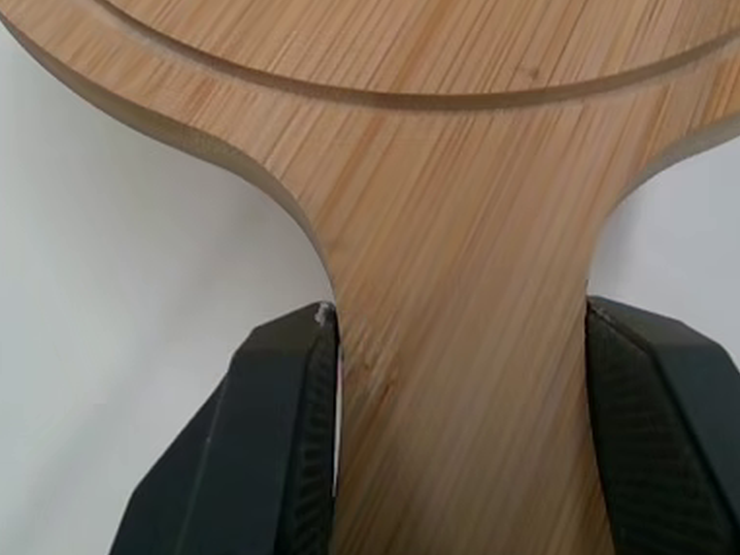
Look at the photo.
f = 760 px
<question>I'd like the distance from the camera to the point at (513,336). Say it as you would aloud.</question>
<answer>Nine centimetres.</answer>
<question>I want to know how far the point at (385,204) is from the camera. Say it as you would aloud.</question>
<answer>Ten centimetres.</answer>
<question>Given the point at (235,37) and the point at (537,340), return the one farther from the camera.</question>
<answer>The point at (235,37).</answer>
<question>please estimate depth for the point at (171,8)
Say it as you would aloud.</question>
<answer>Twelve centimetres.</answer>
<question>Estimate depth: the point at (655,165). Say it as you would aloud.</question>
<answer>Eleven centimetres.</answer>
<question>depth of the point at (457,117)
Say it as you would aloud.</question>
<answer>Eleven centimetres.</answer>
